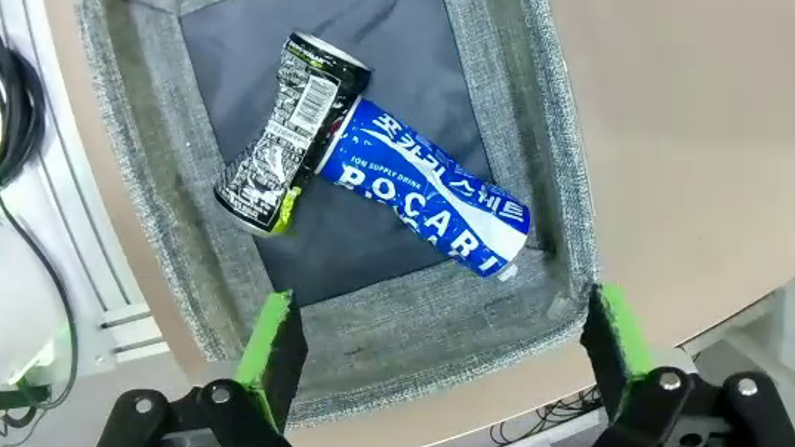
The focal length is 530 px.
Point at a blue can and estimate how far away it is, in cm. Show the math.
Pixel: (378, 159)
Edges: (336, 132), (520, 249)
Size in the image = √((520 − 336)² + (249 − 132)²) = 218 px
Real size ≈ 12.3 cm
Depth = focal length × real size ÷ size in the image = 530 × 12.3 ÷ 218 = 29.9 cm
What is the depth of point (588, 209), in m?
0.280
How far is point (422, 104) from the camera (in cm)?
33.0
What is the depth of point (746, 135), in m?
0.391
